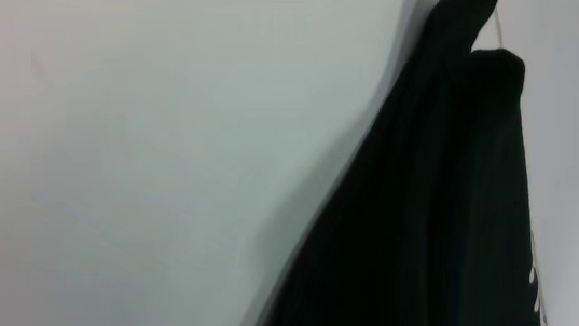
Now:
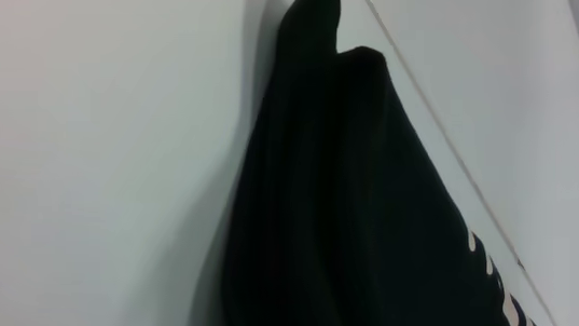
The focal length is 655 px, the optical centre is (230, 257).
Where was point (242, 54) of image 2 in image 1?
[396, 23]
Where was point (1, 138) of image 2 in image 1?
[212, 15]
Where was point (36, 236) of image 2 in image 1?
[214, 117]
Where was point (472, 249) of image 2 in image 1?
[530, 281]
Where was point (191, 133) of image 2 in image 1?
[343, 77]
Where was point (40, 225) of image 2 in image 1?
[219, 108]
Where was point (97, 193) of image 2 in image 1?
[265, 99]
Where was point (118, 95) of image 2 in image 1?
[301, 16]
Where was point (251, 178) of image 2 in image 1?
[380, 139]
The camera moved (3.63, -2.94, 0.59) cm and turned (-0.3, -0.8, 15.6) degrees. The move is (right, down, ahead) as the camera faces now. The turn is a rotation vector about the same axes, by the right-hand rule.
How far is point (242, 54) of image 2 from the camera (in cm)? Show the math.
Match in image 1: (396, 23)
Lens distortion: small
With the camera's turn undone = (396, 23) rotated by (0.3, 0.8, -15.6) degrees = (336, -19)
Parallax in x = 336 − 242 = 94 px
Pixels from centre = 336 − 230 = 106 px
Depth = (focal length × move right − pixels from centre × move ahead) ÷ parallax = (655 × 3.63 − 106 × 0.59) ÷ 94 = (2377.65 − 62.54) ÷ 94 = 2315.11 ÷ 94 = 24.6 cm
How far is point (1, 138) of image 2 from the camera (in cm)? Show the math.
Match in image 1: (212, 15)
Lens distortion: small
With the camera's turn undone = (212, 15) rotated by (0.3, 0.8, -15.6) degrees = (156, 24)
Parallax in x = 156 − 1 = 155 px
Pixels from centre = 156 − 230 = -74 px
Depth = (focal length × move right − pixels from centre × move ahead) ÷ parallax = (655 × 3.63 − (-74) × 0.59) ÷ 155 = (2377.65 − (-43.66)) ÷ 155 = 2421.31 ÷ 155 = 15.6 cm
